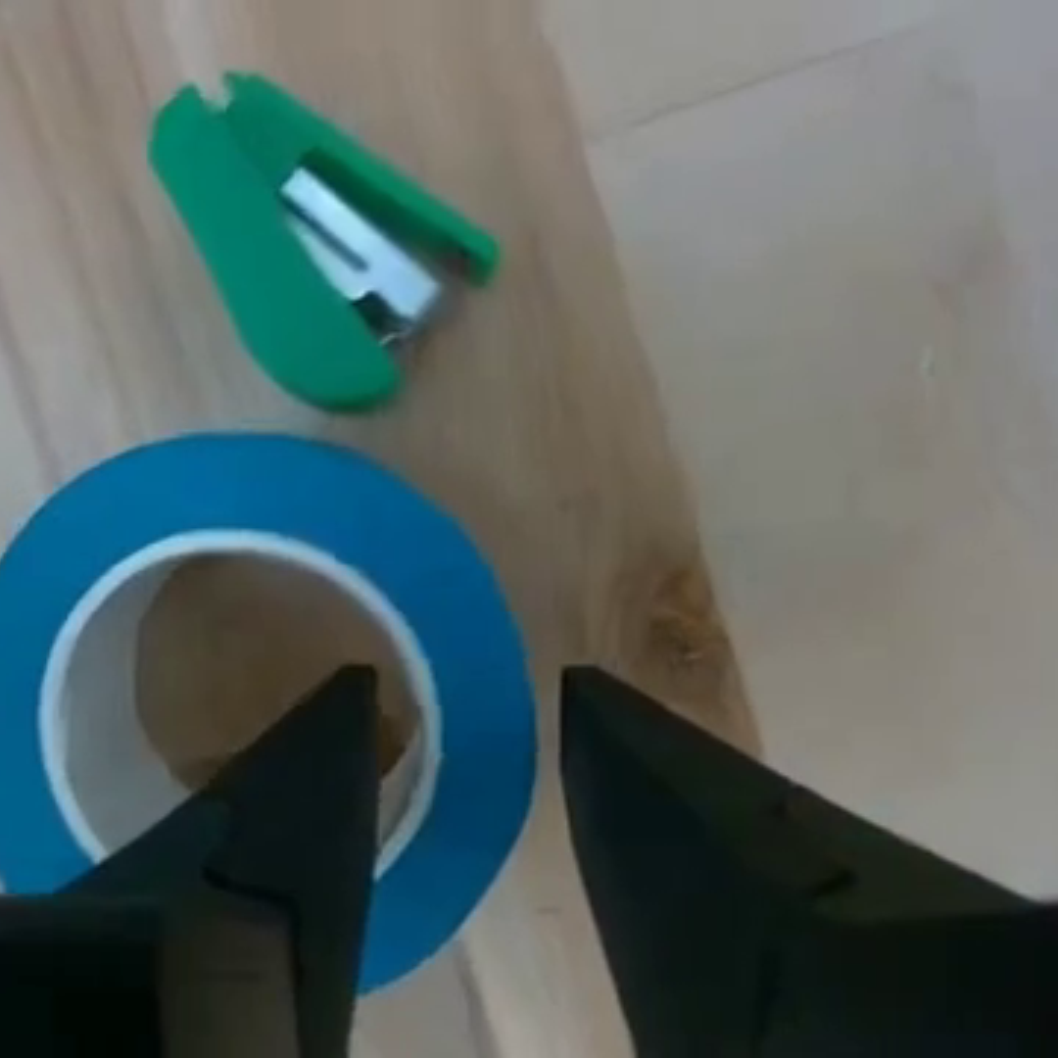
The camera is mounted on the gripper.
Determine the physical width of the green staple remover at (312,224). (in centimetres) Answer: 2.3 centimetres
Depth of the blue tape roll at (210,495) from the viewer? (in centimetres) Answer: 9.8 centimetres
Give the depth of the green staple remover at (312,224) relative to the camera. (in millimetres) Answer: 103 millimetres
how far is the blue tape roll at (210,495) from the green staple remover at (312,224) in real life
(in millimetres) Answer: 32 millimetres
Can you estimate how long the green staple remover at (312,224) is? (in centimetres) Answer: 3.5 centimetres
